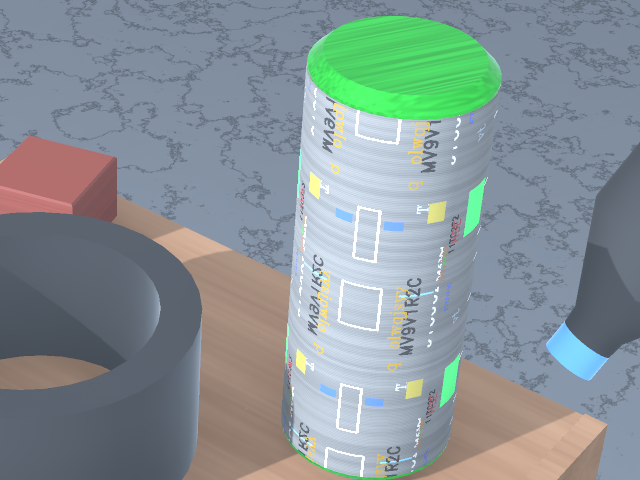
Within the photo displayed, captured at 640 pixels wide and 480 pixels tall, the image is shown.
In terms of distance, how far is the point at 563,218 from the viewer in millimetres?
2756

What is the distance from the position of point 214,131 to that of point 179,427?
7.960 ft

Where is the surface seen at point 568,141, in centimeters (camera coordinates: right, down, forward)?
(43.1, -17.1, 296.0)

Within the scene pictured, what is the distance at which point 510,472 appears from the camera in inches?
20.66

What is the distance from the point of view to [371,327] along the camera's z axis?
1.574 feet

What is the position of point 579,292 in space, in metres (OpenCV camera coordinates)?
(0.135, 0.027, 0.889)

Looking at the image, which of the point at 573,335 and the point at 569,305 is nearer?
the point at 573,335

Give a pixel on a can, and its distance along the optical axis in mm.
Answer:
(385, 242), 463 mm

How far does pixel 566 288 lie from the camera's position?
8.511 ft

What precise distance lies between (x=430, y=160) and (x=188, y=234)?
0.616ft

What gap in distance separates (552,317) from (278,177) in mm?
539

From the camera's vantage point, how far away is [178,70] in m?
3.075

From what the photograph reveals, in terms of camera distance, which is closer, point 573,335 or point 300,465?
point 300,465

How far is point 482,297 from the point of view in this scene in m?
2.560

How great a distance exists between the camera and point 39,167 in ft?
1.972

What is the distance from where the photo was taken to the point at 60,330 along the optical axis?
1.806ft

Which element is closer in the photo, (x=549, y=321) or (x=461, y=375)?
(x=461, y=375)
